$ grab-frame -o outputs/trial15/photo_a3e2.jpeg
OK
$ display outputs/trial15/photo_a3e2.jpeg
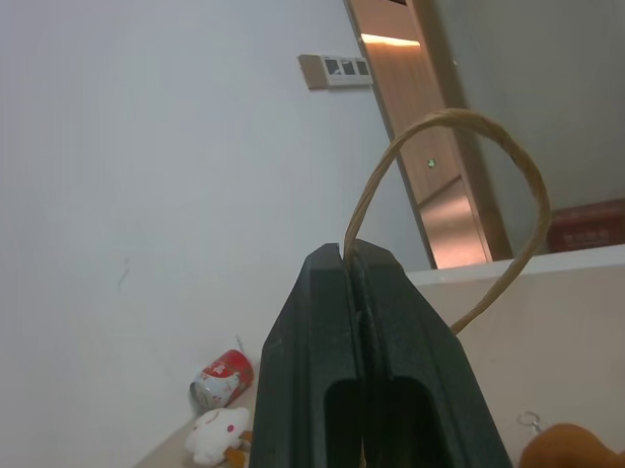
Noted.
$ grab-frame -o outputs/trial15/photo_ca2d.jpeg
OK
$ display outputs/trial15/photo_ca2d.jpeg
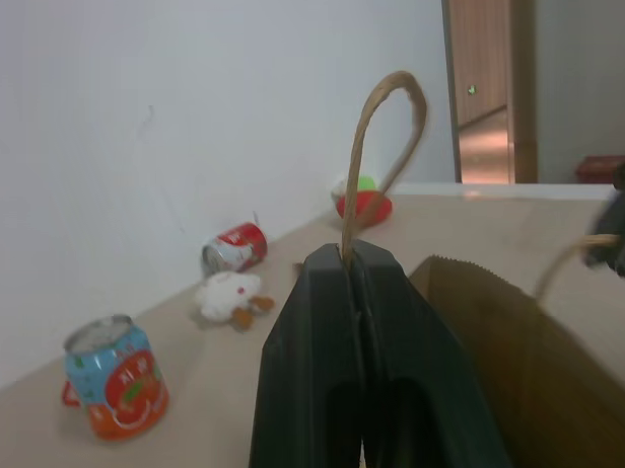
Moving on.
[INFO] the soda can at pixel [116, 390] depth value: 33 centimeters
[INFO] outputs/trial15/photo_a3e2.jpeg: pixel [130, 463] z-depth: 54 centimeters
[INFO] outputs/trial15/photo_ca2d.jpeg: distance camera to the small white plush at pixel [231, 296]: 49 centimeters
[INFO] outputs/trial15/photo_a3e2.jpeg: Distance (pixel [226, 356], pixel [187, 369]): 6 centimeters
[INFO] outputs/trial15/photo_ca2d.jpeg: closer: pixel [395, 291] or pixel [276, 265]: pixel [395, 291]
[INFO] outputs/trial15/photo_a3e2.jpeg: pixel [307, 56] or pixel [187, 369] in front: pixel [187, 369]
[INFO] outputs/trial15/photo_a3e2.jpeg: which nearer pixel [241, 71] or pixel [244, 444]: pixel [244, 444]
